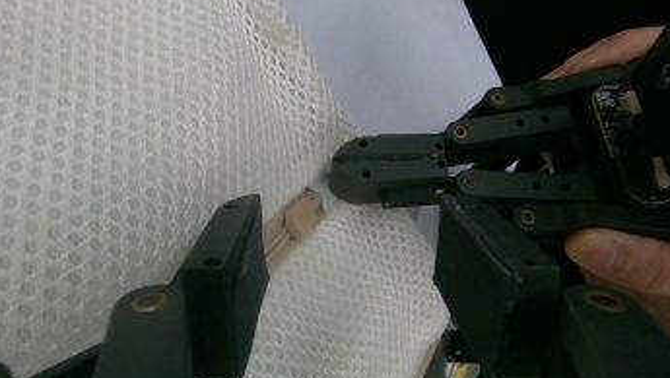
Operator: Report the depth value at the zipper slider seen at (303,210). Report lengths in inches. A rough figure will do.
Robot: around 6 inches
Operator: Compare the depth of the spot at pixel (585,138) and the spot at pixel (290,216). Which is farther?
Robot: the spot at pixel (585,138)
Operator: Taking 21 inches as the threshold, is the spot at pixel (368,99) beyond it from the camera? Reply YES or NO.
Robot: NO
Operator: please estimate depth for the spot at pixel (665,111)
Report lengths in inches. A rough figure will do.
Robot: around 6 inches
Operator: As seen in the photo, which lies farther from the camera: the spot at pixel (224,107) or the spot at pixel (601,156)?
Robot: the spot at pixel (601,156)
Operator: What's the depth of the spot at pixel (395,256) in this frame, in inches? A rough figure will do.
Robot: around 7 inches
